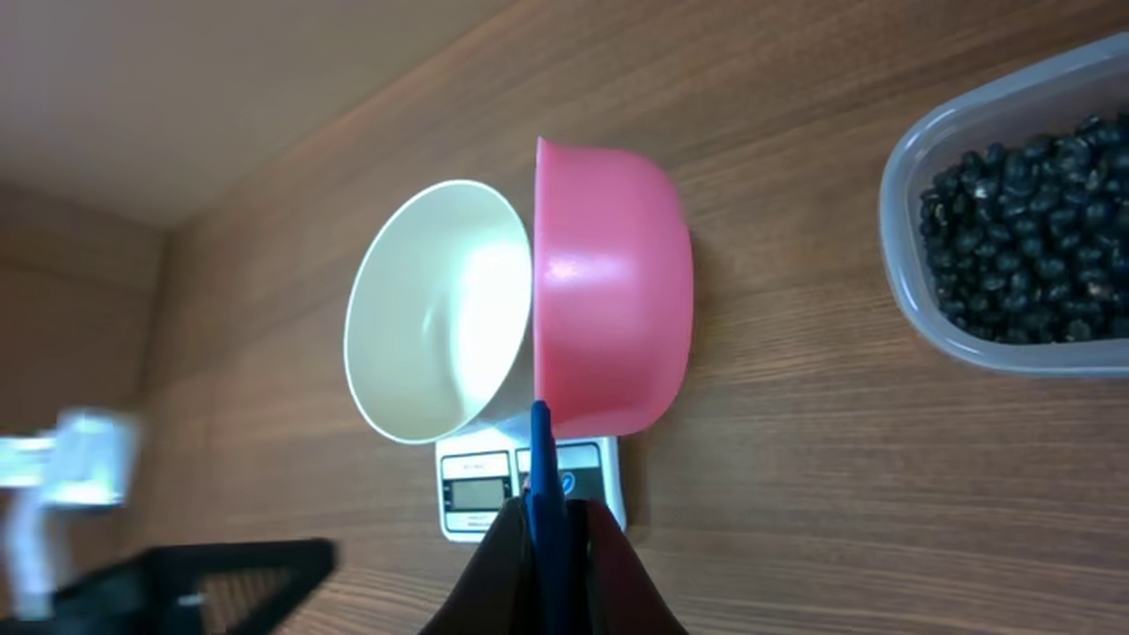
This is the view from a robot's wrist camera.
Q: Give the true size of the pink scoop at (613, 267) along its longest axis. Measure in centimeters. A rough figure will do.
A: 6 centimeters
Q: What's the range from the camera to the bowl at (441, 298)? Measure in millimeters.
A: 430 millimeters
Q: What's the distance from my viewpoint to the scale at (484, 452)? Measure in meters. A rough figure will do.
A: 0.41 meters
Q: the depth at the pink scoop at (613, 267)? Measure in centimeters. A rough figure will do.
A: 11 centimeters
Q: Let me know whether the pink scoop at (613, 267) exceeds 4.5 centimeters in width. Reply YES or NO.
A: NO
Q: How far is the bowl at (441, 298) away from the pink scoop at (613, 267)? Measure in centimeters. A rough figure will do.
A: 33 centimeters
